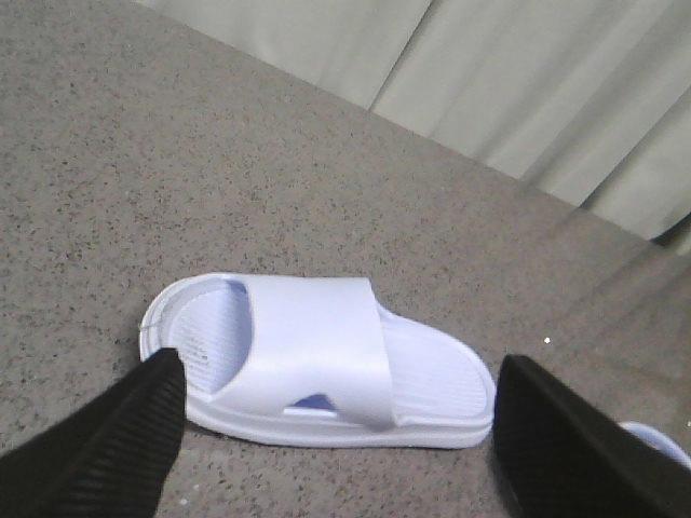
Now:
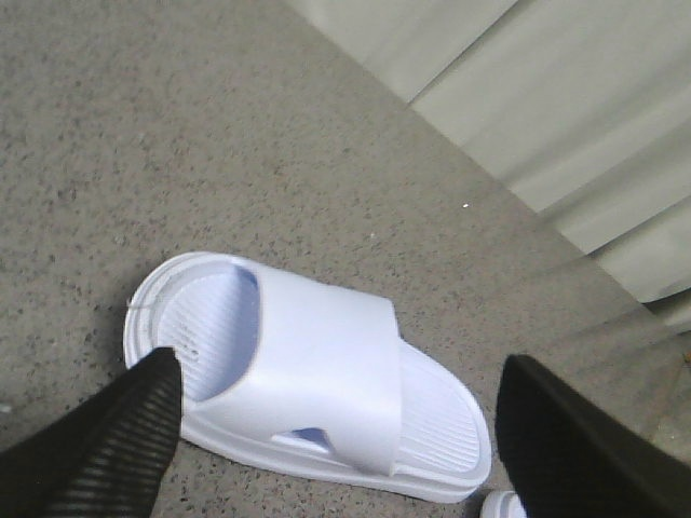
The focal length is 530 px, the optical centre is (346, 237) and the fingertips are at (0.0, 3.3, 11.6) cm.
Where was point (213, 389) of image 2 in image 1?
[224, 381]
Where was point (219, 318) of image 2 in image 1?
[221, 327]
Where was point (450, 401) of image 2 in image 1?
[452, 359]
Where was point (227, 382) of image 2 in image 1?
[234, 373]
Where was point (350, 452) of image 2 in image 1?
[352, 408]
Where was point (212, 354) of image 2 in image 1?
[220, 357]
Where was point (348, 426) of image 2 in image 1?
[344, 385]
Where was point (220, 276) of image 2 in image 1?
[215, 292]
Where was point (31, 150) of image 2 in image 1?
[37, 226]
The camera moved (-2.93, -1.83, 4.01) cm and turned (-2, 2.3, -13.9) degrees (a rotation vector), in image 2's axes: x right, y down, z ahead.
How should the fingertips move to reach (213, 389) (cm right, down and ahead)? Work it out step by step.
In image 1: (224, 381)
Lens distortion: small
Corrected for the turn = (224, 381) rotated by (2, -2.3, 13.9) degrees = (174, 327)
Parallax in y = 327 - 389 = -62 px
Pixels from centre = 327 - 237 = 90 px
Depth = (focal length * move down - pixels from centre * move ahead) / parallax = (530 * (-1.83) - 90 * 4.01) / (-62) = (-969.9 - 360.9) / (-62) = -1330.8 / (-62) = 21.5 cm
Right of the camera = (x - centre x) * depth / focal length = (213 - 346) * 21.5 / 530 = -5.4 cm
Down from the camera = (y - centre y) * depth / focal length = (389 - 237) * 21.5 / 530 = 6.2 cm
Offset = (right, down, depth) - fingertips = (-5.4, 6.2, 21.5) - (0.0, 3.3, 11.6) = (-5.4, 2.9, 9.9) cm
Between the fingers? no
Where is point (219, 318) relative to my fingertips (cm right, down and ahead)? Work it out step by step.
In image 1: (221, 327)
Lens distortion: small
Corrected for the turn = (221, 327) rotated by (2, -2.3, 13.9) degrees = (183, 274)
Parallax in y = 274 - 318 = -44 px
Pixels from centre = 274 - 237 = 37 px
Depth = (focal length * move down - pixels from centre * move ahead) / parallax = (530 * (-1.83) - 37 * 4.01) / (-44) = (-969.9 - 148.37) / (-44) = -1118.27 / (-44) = 25.4 cm
Right of the camera = (x - centre x) * depth / focal length = (219 - 346) * 25.4 / 530 = -6.1 cm
Down from the camera = (y - centre y) * depth / focal length = (318 - 237) * 25.4 / 530 = 3.9 cm
Offset = (right, down, depth) - fingertips = (-6.1, 3.9, 25.4) - (0.0, 3.3, 11.6) = (-6.1, 0.6, 13.8) cm
Between the fingers? no
